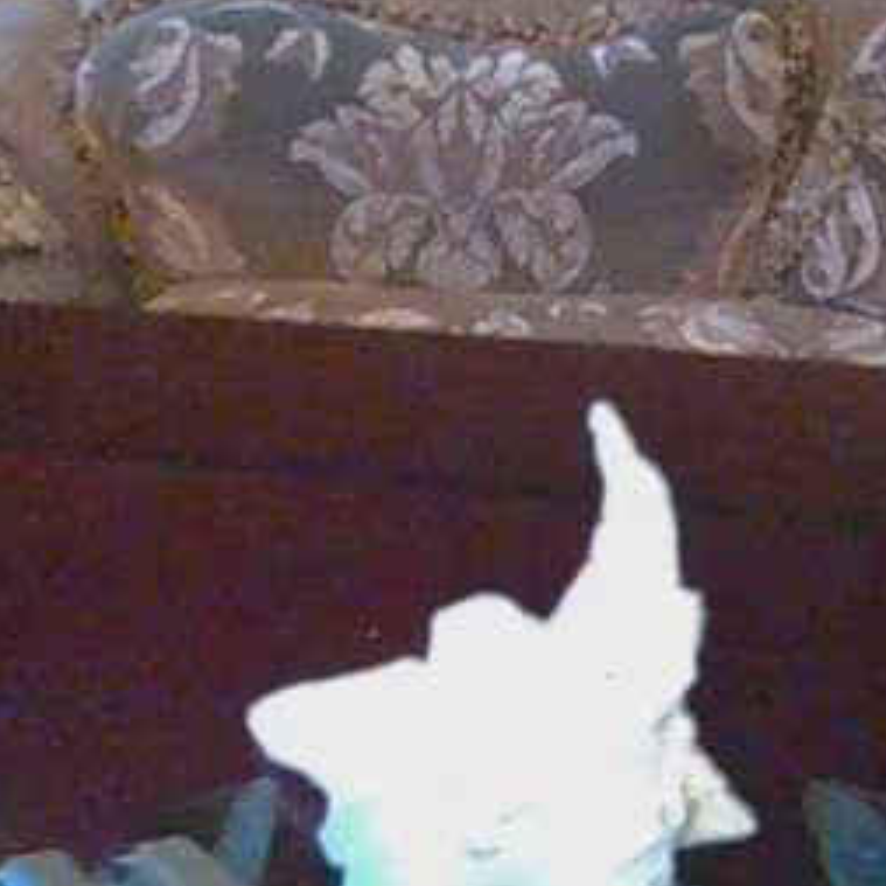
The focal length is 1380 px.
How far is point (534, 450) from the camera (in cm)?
33.2
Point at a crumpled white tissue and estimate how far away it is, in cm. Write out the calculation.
Location: (502, 744)
Edges: (324, 818), (699, 644)
Apparent size = √((699 − 324)² + (818 − 644)²) = 413 px
Real size ≈ 6.8 cm
Distance from the camera = focal length × real size / apparent size = 1380 × 6.8 / 413 = 22.7 cm
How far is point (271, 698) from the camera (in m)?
0.250
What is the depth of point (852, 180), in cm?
121.4
